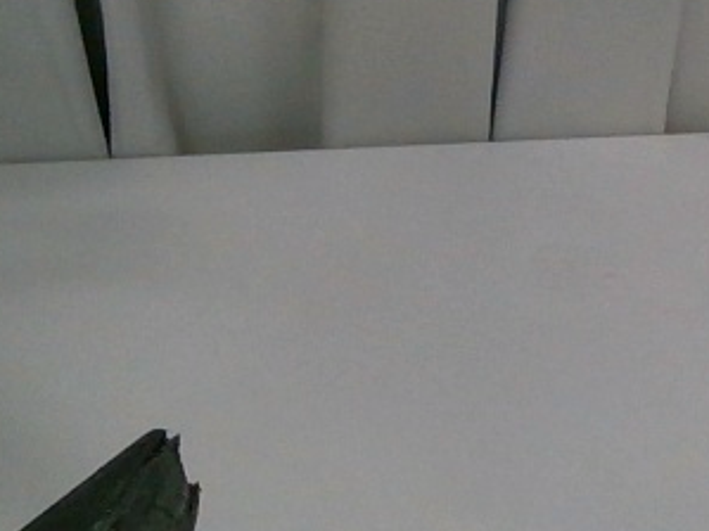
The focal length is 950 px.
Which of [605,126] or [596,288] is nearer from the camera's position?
[596,288]

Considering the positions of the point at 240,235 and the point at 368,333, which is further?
the point at 240,235

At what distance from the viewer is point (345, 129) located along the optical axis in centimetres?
55.4

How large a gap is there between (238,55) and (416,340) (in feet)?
0.686

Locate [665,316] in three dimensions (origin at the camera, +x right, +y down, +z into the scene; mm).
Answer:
(143, 24, 422)

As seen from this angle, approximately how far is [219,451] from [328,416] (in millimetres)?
44

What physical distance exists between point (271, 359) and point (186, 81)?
7.90 inches

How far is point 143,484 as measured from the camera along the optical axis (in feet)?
0.304

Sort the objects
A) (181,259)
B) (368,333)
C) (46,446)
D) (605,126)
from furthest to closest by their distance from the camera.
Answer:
(605,126) > (181,259) > (368,333) > (46,446)

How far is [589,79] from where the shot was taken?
0.532 m

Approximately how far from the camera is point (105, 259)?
0.481 meters

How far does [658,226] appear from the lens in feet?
1.593

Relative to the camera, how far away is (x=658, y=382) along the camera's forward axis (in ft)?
1.260

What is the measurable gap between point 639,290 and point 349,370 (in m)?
0.145

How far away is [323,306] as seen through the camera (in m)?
0.440

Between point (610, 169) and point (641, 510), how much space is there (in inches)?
10.09

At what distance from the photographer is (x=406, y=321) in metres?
0.428

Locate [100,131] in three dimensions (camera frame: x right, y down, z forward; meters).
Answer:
(-0.139, -0.074, 0.549)

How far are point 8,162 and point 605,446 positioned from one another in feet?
1.234

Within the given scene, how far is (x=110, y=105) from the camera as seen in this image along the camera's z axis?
0.543m

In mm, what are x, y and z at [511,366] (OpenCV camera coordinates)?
(67, 43, 398)

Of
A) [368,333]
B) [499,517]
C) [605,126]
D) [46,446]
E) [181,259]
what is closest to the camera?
[499,517]

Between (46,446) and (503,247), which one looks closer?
(46,446)
